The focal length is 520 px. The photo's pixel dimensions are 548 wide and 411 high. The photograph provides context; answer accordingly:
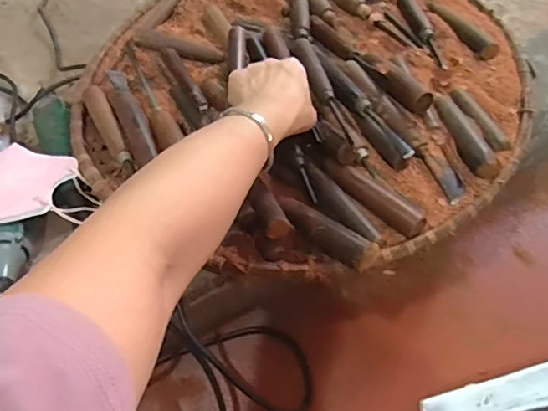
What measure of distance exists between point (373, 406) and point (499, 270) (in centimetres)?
21.3

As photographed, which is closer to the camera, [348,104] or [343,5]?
[348,104]

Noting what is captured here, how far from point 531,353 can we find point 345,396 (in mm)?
198

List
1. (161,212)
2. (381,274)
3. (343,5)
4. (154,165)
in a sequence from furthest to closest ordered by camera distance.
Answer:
(343,5), (381,274), (154,165), (161,212)

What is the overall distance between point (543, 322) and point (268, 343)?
0.29 meters

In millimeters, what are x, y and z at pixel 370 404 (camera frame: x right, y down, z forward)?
(95, 197, 518)

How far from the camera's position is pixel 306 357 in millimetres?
548

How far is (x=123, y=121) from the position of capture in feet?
1.85

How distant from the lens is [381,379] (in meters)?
0.53

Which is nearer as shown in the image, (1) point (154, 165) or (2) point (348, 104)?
(1) point (154, 165)

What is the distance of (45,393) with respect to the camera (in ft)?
0.54

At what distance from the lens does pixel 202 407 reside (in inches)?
21.34

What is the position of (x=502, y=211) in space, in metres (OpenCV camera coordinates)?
(0.272, 0.007, 0.627)

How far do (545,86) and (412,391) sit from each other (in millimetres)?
365

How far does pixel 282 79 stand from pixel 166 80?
0.20 metres

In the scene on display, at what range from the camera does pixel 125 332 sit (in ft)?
0.70

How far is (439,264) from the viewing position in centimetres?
59.8

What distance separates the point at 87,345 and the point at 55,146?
0.45 m

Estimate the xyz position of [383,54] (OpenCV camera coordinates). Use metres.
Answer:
(0.135, -0.187, 0.643)

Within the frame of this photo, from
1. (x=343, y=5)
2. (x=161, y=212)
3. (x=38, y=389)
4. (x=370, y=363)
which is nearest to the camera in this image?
(x=38, y=389)

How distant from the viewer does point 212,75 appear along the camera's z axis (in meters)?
0.61

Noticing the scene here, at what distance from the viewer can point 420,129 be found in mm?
546
